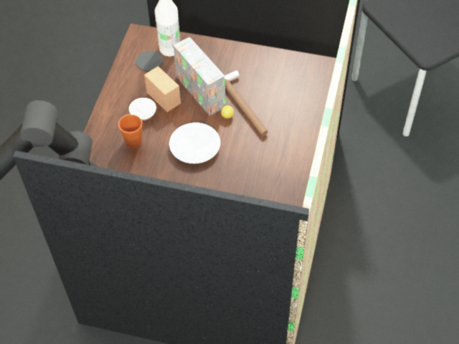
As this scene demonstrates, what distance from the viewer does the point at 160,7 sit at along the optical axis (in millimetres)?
2776

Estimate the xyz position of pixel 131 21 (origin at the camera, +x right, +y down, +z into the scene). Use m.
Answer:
(-0.481, -0.739, 4.059)

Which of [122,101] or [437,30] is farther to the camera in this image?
[437,30]

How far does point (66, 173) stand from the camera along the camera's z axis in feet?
7.413

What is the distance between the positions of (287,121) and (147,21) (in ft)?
5.041

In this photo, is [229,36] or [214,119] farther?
[229,36]

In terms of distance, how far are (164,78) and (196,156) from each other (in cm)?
29.5

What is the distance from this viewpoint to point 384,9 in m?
3.438

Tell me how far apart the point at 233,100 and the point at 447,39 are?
41.36 inches

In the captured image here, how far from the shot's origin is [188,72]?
9.020 ft

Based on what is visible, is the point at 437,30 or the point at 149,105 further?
the point at 437,30

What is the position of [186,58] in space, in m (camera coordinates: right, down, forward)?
(-0.143, -0.374, 2.718)

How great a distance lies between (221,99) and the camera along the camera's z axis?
275.8cm

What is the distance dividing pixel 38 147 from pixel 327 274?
137.9cm

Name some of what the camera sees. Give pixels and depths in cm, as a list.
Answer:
- hammer (243, 103): 278.1 cm
- box (162, 89): 273.4 cm

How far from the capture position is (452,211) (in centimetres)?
341.1

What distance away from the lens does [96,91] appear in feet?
12.492

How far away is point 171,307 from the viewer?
2.815 metres
